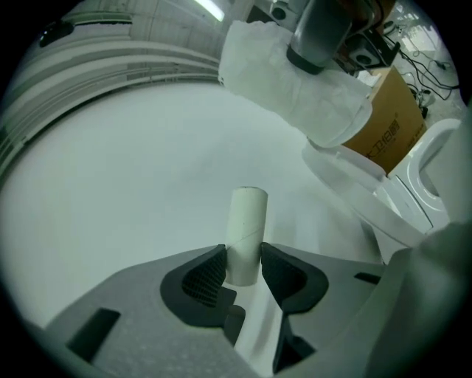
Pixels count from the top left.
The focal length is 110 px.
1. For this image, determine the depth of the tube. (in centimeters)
10.5
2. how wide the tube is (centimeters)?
3.6
